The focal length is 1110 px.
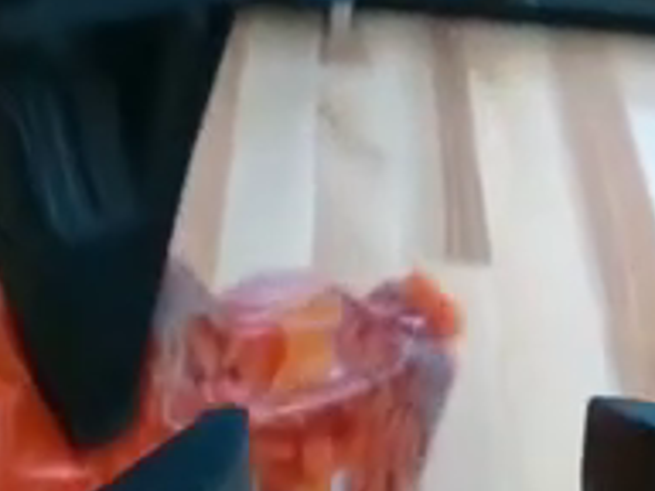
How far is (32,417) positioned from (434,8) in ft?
1.92

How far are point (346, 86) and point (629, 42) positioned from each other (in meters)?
0.20

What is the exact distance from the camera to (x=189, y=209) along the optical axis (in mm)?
550

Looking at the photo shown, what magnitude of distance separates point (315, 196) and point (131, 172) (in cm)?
40.9

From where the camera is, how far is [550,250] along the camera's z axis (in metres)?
0.56

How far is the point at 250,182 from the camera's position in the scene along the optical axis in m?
0.57

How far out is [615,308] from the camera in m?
0.53

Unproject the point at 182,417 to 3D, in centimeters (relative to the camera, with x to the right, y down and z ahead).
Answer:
(-2.2, 2.7, 17.0)

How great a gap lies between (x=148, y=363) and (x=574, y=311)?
385mm

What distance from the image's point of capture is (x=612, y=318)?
52.5 cm

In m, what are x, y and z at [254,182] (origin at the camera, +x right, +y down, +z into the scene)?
(-0.038, -0.032, 0.572)

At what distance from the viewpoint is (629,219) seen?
58.2cm

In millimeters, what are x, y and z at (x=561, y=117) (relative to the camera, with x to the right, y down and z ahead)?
(136, -74, 646)

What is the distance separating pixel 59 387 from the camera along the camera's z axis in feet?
0.53

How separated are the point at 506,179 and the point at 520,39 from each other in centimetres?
14.7

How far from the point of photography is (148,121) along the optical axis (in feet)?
0.53

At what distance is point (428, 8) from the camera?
708 mm
